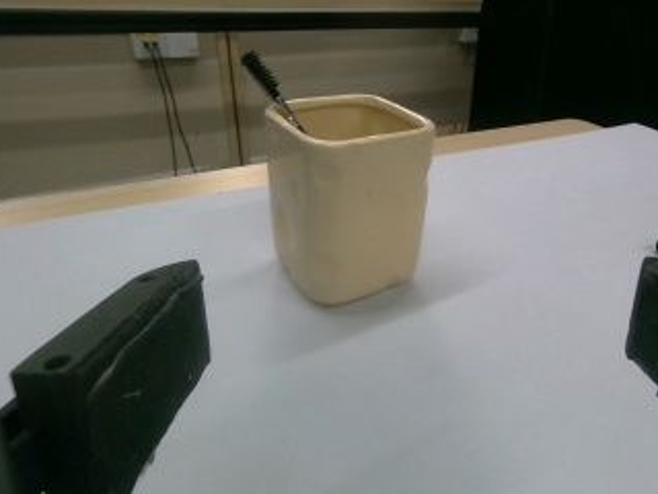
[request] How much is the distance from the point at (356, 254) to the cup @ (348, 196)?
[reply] Best guess: 3.9 centimeters.
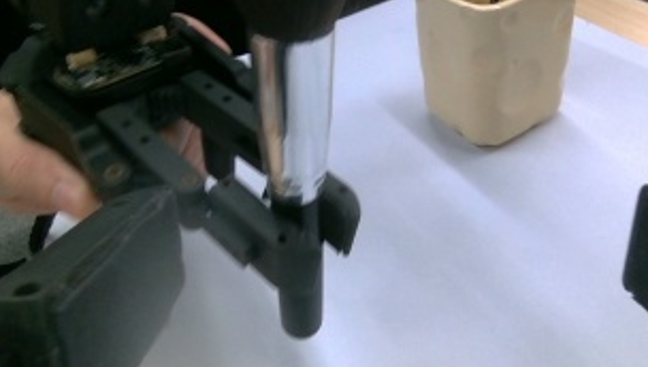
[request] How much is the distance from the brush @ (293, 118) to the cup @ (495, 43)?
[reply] Best guess: 19.4 centimeters.
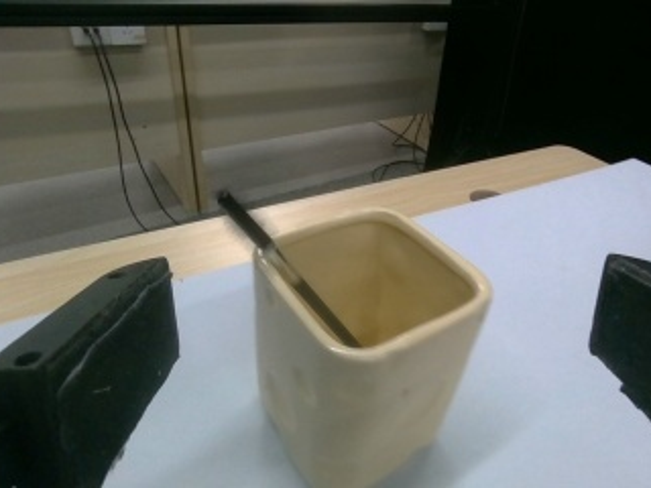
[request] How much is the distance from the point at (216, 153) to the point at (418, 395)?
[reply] Best guess: 147.1 centimeters.
